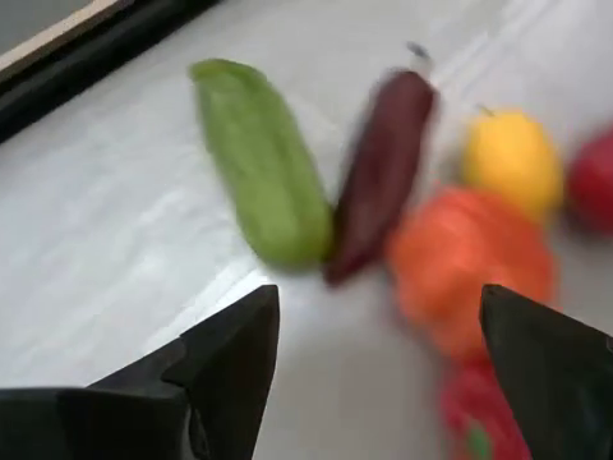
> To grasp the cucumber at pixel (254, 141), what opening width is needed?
4.4 centimeters.
